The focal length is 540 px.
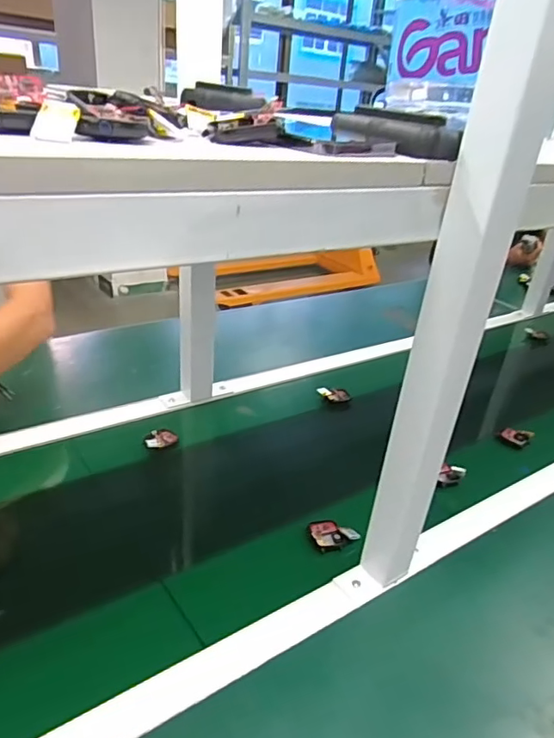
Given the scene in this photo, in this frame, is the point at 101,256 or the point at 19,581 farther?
the point at 19,581

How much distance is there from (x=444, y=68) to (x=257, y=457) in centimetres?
62.5

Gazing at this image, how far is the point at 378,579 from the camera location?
21.79 inches

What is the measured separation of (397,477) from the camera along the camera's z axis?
1.660ft

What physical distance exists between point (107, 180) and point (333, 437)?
26.75 inches

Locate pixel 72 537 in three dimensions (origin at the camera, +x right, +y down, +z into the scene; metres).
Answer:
(-0.479, 0.398, 1.237)

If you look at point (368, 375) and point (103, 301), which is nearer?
point (368, 375)

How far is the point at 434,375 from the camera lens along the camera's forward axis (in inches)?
17.73

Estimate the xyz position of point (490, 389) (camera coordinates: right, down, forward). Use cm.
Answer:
(58.6, 6.1, 146.7)

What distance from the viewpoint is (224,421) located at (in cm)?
89.0

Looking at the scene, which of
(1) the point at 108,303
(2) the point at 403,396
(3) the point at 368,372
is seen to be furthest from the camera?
(1) the point at 108,303

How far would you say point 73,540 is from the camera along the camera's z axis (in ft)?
4.06

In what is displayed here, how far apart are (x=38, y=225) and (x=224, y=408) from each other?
0.64m

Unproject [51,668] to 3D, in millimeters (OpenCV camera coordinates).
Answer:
(-230, 307, 525)

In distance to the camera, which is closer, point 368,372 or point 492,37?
point 492,37

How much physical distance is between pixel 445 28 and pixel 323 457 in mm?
631

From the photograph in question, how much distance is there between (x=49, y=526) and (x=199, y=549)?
46.4 centimetres

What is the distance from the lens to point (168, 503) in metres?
1.29

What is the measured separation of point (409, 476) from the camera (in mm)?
496

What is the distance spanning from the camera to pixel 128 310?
252.6cm

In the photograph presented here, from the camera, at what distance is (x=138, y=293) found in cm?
272.3

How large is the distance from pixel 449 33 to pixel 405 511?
0.39 metres

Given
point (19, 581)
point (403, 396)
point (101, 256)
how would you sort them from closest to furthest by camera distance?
point (101, 256) → point (403, 396) → point (19, 581)
